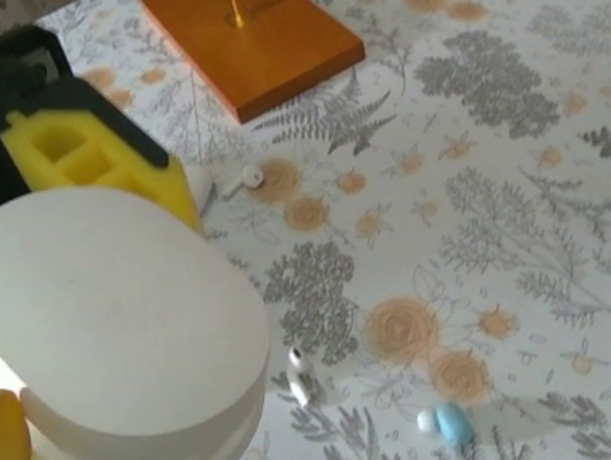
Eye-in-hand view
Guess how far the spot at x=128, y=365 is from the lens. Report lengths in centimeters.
10.1
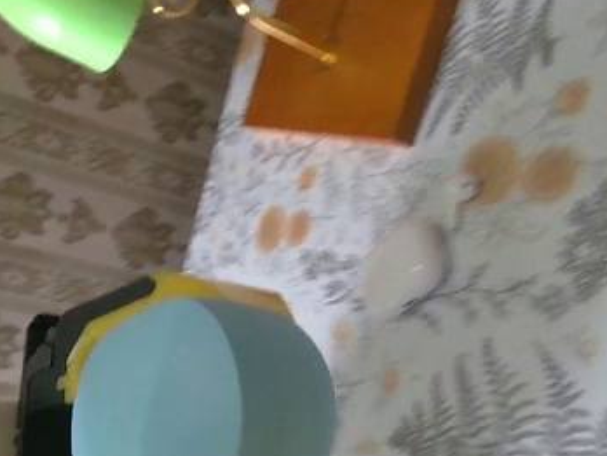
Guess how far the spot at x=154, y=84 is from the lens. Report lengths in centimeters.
73.3
